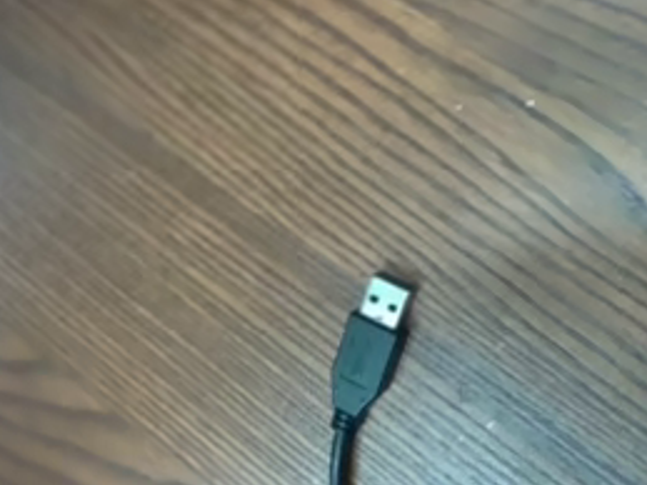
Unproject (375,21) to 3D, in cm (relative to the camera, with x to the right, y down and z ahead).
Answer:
(1.5, -5.9, 22.2)

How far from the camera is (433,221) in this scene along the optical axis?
0.724 ft

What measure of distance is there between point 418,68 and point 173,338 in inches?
4.67

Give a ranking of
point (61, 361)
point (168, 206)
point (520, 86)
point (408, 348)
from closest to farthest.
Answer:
point (520, 86) → point (408, 348) → point (168, 206) → point (61, 361)

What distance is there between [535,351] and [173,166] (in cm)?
12.5

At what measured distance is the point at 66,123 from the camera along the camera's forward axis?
0.280 m

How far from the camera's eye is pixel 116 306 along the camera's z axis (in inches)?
11.04

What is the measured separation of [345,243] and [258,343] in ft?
0.147

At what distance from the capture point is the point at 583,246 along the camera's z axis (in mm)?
201

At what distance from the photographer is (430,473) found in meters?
0.230

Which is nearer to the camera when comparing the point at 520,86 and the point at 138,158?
the point at 520,86

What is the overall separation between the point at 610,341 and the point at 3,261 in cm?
21.1

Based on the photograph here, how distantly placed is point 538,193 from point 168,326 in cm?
12.9

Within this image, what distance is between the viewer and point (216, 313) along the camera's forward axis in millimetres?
261

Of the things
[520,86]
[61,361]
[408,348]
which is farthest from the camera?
[61,361]

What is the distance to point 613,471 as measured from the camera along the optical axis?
0.203m

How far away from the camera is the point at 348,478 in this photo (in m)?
0.244

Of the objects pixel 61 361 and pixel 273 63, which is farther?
pixel 61 361

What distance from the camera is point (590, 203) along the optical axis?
0.199 m

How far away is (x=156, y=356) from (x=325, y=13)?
0.403 feet

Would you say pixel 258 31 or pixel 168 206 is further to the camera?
pixel 168 206

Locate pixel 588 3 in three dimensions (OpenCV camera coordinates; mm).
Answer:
(65, -58, 194)

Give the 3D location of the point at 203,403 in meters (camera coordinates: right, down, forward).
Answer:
(-0.037, 0.052, 0.268)
